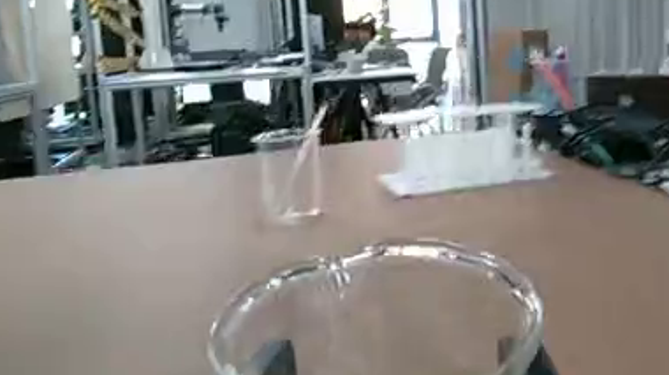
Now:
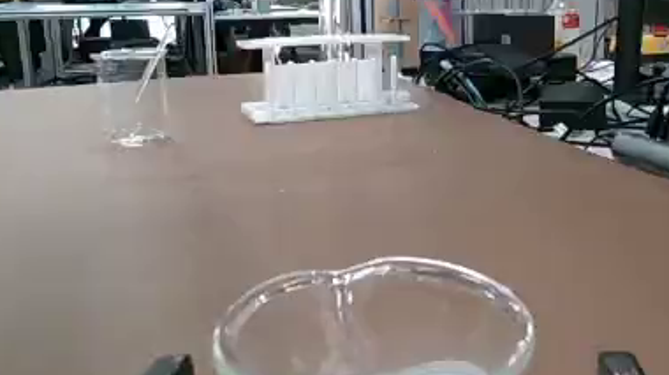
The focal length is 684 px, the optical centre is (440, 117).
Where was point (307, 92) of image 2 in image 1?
[443, 163]
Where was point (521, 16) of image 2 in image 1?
[641, 78]
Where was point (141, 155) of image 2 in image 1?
[303, 233]
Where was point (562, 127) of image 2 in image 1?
out of view
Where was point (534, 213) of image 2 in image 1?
out of view
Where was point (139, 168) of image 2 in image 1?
[306, 246]
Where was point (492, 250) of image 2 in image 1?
out of view
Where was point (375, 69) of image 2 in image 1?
[507, 139]
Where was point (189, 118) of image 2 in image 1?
[331, 192]
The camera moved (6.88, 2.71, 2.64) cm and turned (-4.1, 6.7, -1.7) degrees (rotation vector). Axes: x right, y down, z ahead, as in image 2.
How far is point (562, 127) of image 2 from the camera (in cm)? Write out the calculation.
Same point in image 1: out of view, so can't triangulate
Depth: about 80.8 cm
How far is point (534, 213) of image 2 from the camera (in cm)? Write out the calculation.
Same point in image 1: out of view, so can't triangulate
Depth: about 51.0 cm
